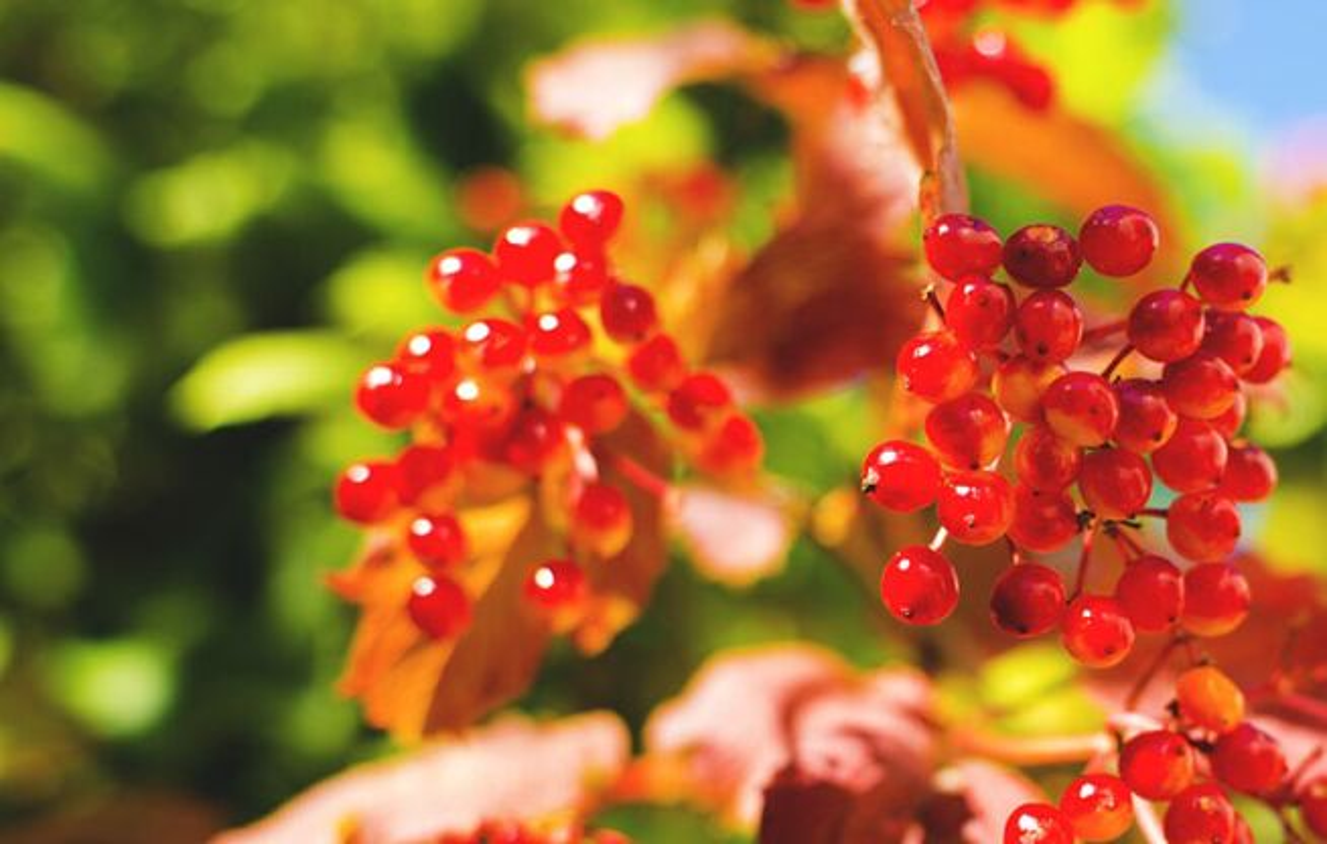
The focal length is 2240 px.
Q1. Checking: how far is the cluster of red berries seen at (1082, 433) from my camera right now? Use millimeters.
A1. 249

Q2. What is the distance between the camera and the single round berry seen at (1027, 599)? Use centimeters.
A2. 25.4

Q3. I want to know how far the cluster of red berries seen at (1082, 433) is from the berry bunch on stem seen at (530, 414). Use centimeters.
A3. 8.1

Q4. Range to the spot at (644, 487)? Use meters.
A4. 0.322

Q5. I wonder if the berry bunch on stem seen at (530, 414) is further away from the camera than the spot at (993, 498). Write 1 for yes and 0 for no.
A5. 1

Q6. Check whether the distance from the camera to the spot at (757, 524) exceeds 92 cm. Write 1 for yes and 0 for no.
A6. 0

